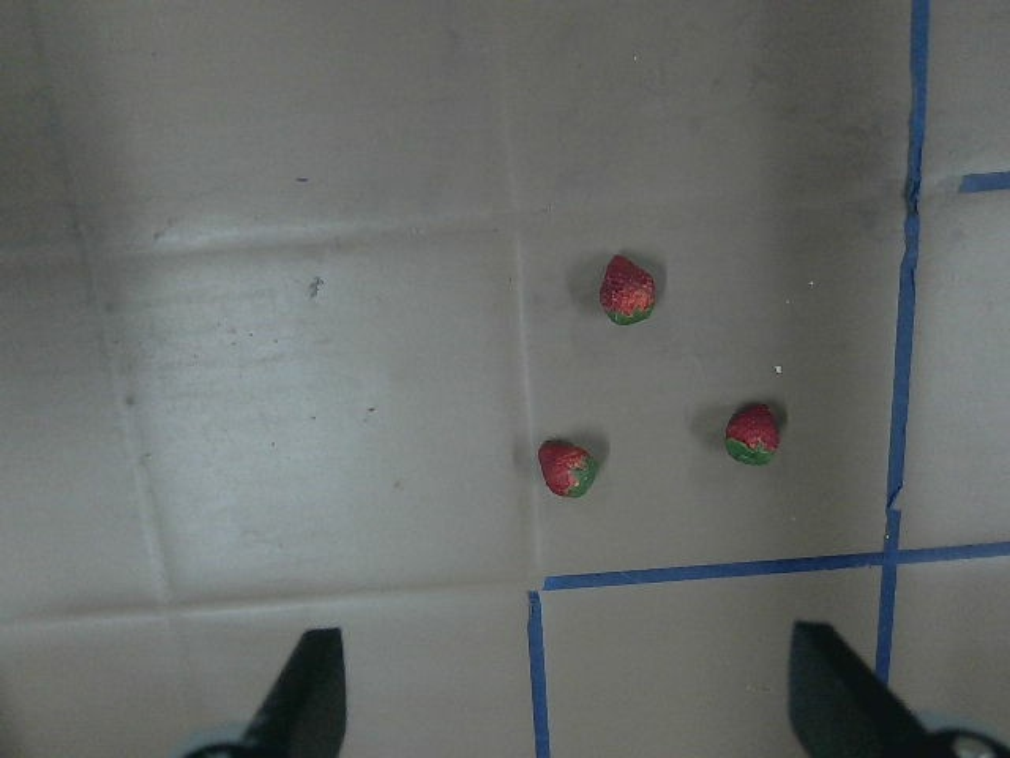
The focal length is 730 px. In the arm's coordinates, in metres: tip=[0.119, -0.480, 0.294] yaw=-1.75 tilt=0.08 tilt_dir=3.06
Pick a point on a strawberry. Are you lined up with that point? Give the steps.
Strawberry: pixel (628, 285)
Going straight down, the gripper lands at: (527, 386)
Offset right in the picture ≈ 0.057 m
Offset up in the picture ≈ 0.062 m
Picture right, in the arm's axes = (cos(yaw), sin(yaw)) = (cos(-1.75), sin(-1.75)) = (-0.178, -0.984)
Picture up, in the arm's axes = (-sin(yaw), cos(yaw)) = (0.984, -0.178)
Move = offset right × picture right + offset up × picture up = 0.057 × (-0.178, -0.984) + 0.062 × (0.984, -0.178) = (0.051, -0.067) m
New position = tip + move = (0.119, -0.480) + (0.051, -0.067) = (0.170, -0.547) m
Length of the move = √(0.051² + (-0.067)²) = 0.084 m
Lined up (within 0.02 m)? 0.084 ≥ 0.02, so no
